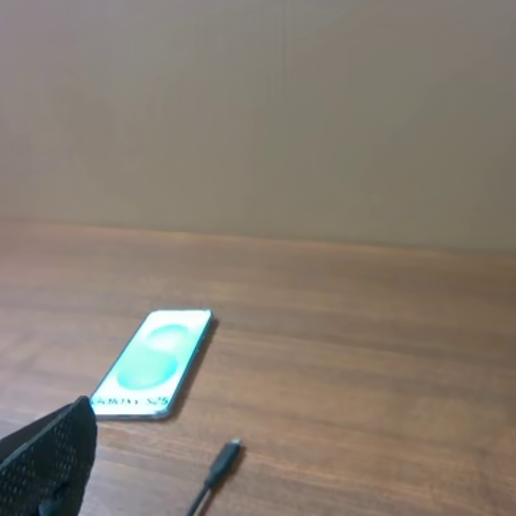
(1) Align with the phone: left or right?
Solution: left
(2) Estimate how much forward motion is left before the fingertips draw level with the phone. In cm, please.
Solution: 21.8
